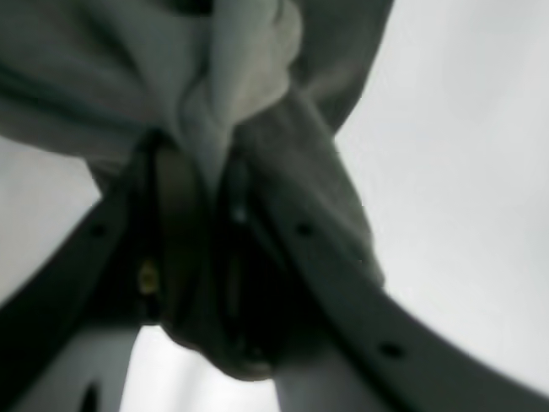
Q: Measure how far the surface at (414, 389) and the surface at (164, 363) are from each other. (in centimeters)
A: 15.7 centimetres
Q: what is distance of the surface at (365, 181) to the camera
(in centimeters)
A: 19.0 centimetres
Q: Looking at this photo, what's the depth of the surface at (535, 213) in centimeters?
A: 19.0 centimetres
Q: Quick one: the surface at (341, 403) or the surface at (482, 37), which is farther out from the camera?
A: the surface at (482, 37)
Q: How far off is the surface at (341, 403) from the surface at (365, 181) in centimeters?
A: 13.3 centimetres
